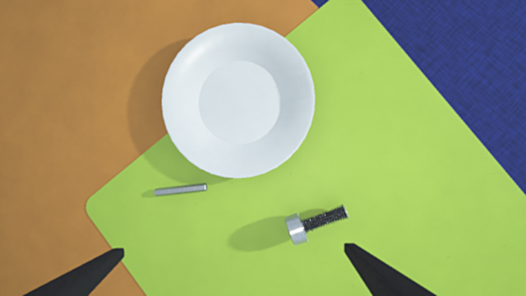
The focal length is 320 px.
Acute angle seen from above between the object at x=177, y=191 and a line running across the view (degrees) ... 7
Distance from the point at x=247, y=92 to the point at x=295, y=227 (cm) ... 14.8
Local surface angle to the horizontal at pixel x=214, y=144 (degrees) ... 27
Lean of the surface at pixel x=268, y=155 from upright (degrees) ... 65
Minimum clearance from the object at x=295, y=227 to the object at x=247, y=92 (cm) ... 5.0
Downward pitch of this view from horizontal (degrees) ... 84
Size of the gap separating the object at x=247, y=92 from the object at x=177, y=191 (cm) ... 2.0
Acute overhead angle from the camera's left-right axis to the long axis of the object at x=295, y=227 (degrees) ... 21
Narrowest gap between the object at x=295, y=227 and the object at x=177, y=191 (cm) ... 8.9
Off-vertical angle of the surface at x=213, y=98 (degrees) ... 90
